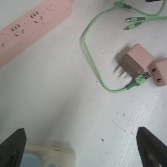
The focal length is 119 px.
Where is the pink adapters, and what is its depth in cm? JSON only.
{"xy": [137, 59], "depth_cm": 20.9}
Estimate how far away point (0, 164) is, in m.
0.067
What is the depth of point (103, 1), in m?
0.275
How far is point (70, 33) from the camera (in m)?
0.251
